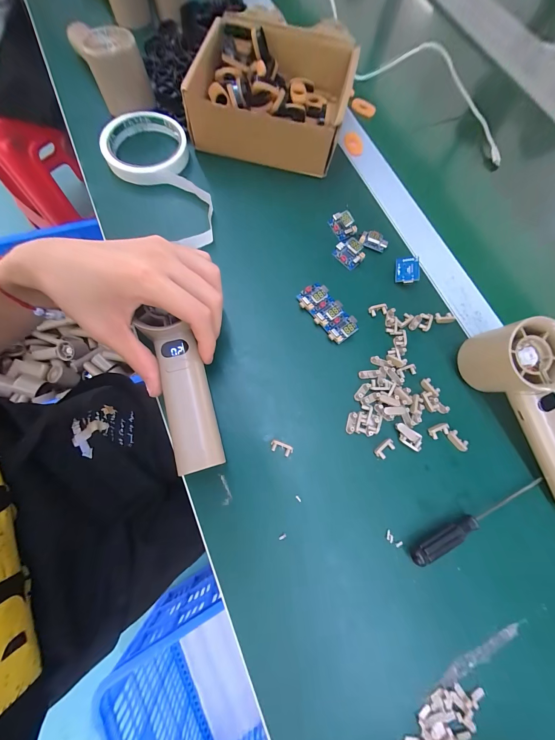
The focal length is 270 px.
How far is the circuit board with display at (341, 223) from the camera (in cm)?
29.3
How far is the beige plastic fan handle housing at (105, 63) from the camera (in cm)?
30.5
